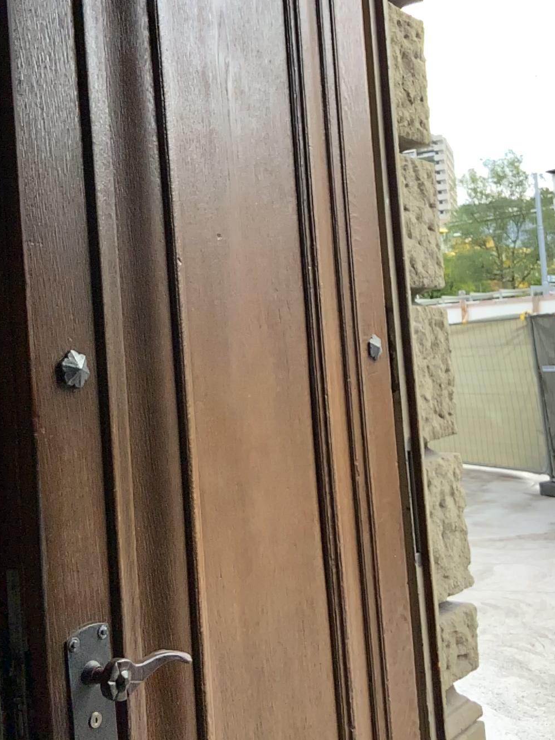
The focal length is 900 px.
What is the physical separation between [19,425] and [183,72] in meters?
0.75

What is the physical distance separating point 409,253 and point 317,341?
1.15 meters

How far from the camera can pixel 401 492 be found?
7.43ft

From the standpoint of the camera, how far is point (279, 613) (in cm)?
184

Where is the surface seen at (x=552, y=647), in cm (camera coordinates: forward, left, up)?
(450, -134, -135)

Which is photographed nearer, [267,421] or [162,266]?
[162,266]

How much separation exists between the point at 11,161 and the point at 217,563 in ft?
2.64

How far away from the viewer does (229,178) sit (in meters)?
1.78

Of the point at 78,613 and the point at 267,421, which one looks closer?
the point at 78,613

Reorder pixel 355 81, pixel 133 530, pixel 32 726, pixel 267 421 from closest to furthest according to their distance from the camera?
pixel 32 726, pixel 133 530, pixel 267 421, pixel 355 81

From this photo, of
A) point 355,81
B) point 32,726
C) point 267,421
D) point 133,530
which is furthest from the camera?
point 355,81

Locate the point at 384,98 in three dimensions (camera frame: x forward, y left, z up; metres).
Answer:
(2.38, -0.29, 0.73)

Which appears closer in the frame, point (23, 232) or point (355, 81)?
point (23, 232)

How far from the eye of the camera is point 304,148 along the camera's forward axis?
2.00 metres

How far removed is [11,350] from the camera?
1358 millimetres

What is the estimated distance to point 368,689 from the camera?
2073 millimetres

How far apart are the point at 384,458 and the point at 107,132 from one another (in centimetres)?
107

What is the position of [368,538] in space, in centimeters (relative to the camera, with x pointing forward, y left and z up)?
(211, -21, -39)

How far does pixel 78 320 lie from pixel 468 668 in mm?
3321

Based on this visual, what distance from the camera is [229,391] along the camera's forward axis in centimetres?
174

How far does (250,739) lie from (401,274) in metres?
1.38

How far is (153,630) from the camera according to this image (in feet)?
5.02

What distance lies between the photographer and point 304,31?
2.02m
